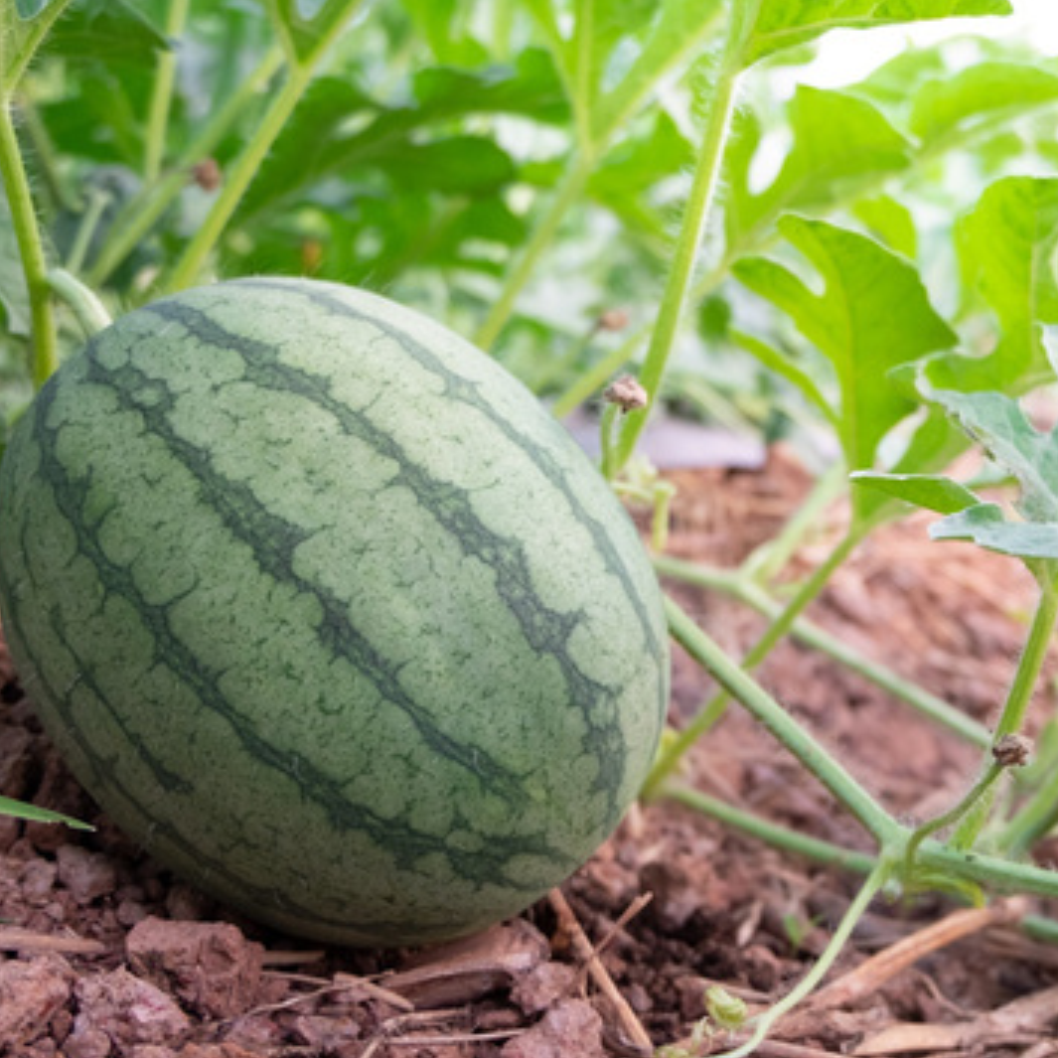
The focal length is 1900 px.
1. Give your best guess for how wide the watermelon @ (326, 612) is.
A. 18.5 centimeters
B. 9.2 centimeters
A
